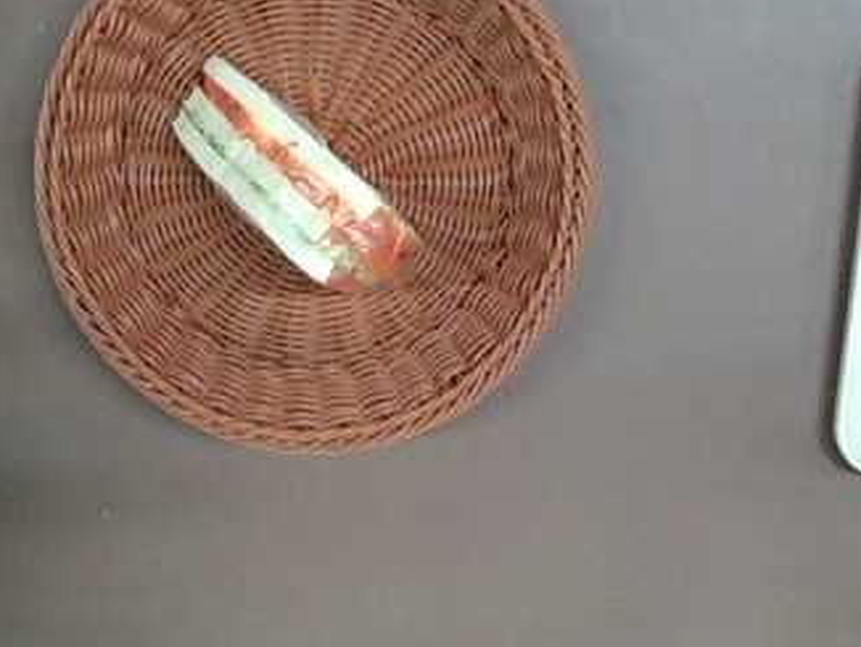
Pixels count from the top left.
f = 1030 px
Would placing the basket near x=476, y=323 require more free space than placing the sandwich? yes
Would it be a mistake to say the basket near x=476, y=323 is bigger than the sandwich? no
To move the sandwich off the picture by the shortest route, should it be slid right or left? left
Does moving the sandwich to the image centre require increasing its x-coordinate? yes
